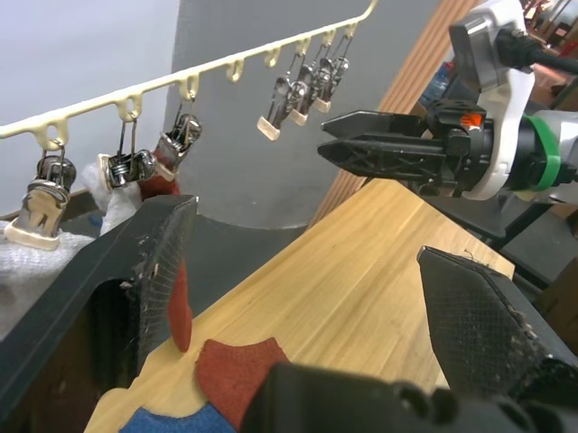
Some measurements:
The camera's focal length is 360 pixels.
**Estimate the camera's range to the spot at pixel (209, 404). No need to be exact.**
0.29m

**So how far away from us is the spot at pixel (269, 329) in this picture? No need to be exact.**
0.36m

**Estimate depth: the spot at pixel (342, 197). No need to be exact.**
0.54m

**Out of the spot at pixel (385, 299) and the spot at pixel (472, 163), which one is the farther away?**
the spot at pixel (385, 299)

